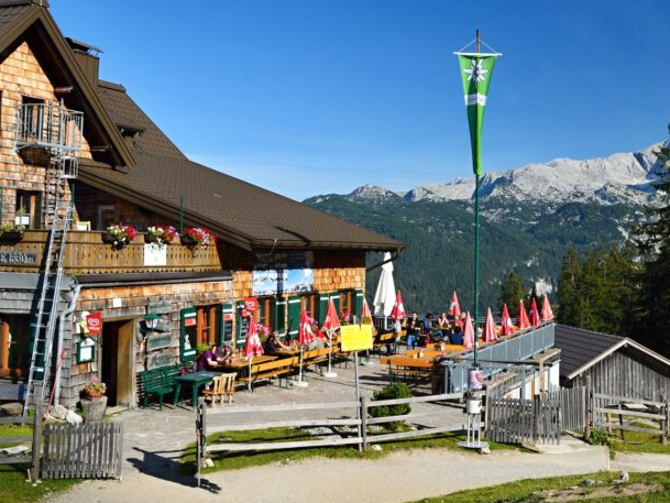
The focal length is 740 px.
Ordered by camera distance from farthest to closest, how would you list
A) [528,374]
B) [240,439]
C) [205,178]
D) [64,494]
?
[205,178]
[528,374]
[240,439]
[64,494]

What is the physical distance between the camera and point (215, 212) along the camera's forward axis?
80.7ft

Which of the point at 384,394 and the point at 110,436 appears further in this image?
the point at 384,394

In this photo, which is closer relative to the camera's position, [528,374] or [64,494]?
[64,494]

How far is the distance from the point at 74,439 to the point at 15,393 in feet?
16.3

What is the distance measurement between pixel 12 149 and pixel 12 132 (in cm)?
50

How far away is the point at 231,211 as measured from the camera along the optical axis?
2583cm

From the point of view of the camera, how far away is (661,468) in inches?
630

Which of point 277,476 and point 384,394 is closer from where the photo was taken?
point 277,476

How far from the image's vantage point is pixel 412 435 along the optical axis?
53.8ft

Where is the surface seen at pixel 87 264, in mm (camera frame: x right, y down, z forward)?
(-5979, 306, 18458)

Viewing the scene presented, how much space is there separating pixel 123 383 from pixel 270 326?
727cm

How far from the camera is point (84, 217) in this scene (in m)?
25.3

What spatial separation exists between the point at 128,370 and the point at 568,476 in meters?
11.2

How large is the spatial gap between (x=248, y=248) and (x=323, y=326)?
4.09 metres

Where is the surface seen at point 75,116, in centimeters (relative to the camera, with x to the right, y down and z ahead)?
(-833, -437, 2430)

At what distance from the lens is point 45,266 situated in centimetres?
1824

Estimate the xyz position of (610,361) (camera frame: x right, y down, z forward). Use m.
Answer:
(11.20, 4.48, 29.96)

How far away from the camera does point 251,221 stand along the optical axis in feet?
83.9

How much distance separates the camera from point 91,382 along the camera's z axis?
18.6 meters

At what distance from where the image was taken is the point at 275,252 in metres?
25.8

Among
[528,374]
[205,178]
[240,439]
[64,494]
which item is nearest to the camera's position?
[64,494]

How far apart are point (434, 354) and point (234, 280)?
6857 millimetres
